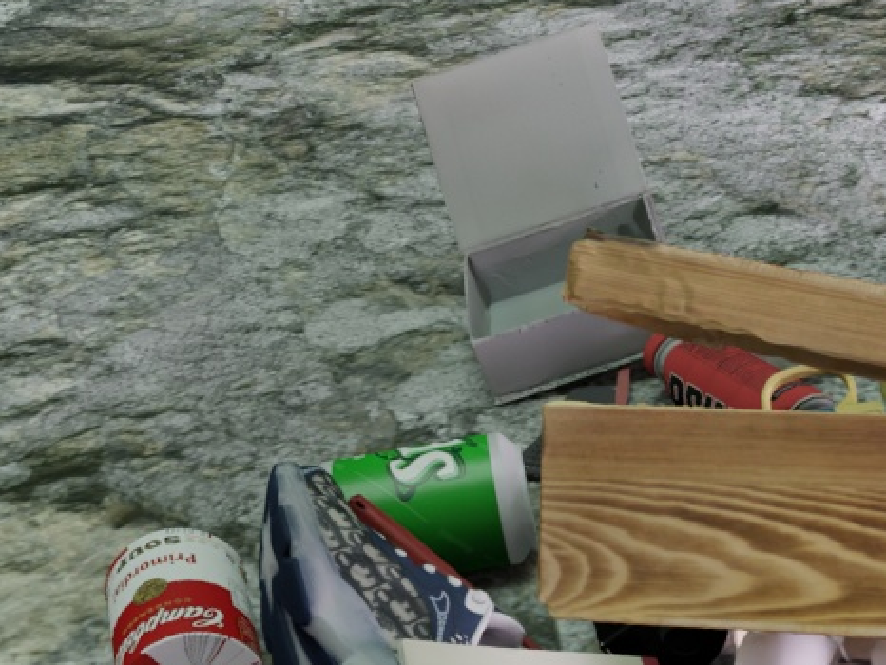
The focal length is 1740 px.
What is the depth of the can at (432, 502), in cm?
113.5
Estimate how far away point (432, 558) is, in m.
1.05
